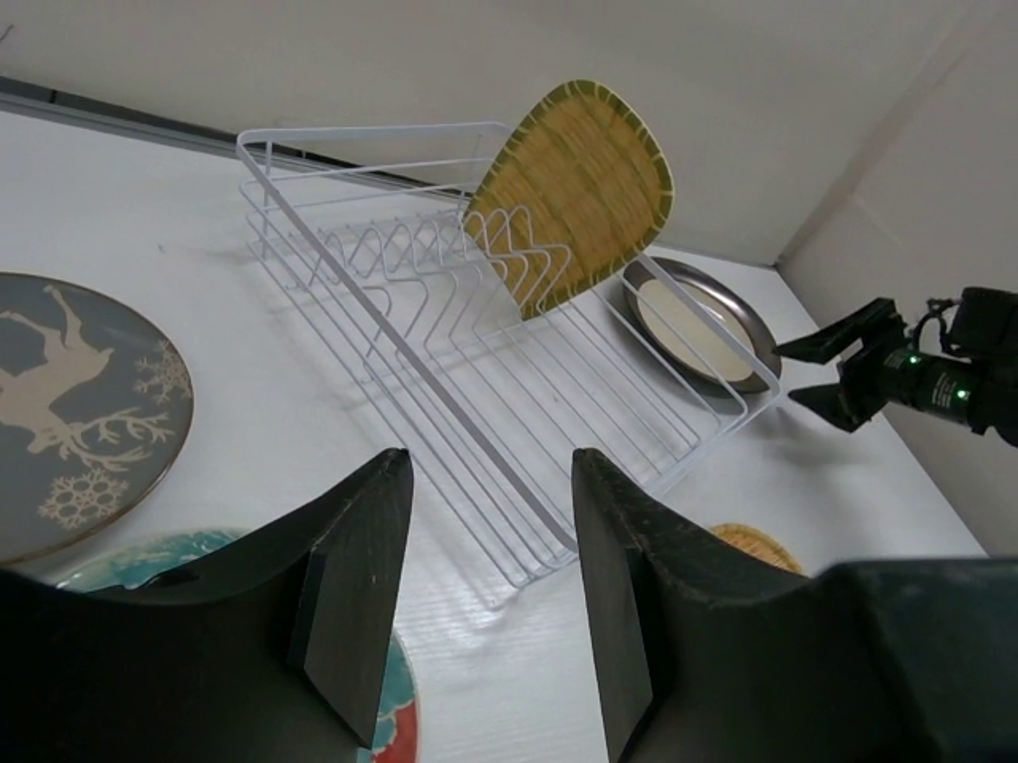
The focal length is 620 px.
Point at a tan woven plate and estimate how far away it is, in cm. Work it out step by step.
Location: (581, 162)
Edges: (520, 125), (616, 269)
Apparent size = sqrt((616 - 520)^2 + (269 - 125)^2) = 173 px
True size: about 16.9 cm
Depth = focal length * true size / apparent size = 620 * 16.9 / 173 = 60.6 cm
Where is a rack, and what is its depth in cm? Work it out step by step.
Location: (489, 393)
Edges: (340, 128), (646, 490)
Apparent size = sqrt((646 - 340)^2 + (490 - 128)^2) = 474 px
True size: about 46.2 cm
Depth = focal length * true size / apparent size = 620 * 46.2 / 474 = 60.4 cm
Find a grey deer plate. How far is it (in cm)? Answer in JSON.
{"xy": [97, 401], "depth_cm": 38.9}
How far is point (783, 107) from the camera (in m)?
0.818
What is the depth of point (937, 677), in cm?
3.0
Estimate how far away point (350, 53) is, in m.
0.610
